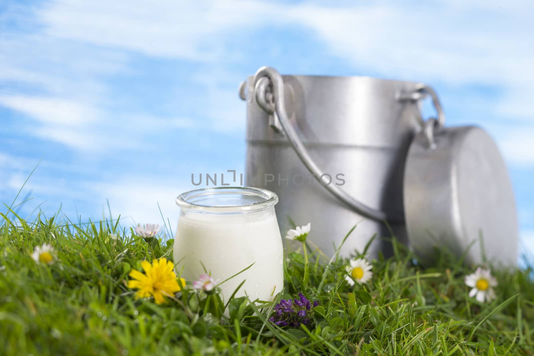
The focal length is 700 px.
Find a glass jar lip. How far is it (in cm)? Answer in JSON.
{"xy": [224, 192], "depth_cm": 45.1}
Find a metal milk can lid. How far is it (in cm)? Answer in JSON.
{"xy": [459, 196], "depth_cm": 62.4}
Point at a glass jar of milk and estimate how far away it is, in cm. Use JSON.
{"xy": [231, 240], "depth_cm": 41.2}
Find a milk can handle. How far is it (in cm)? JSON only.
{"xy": [300, 147], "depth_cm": 57.4}
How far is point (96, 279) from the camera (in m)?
0.399
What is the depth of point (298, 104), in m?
0.597
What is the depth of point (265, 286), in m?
0.427
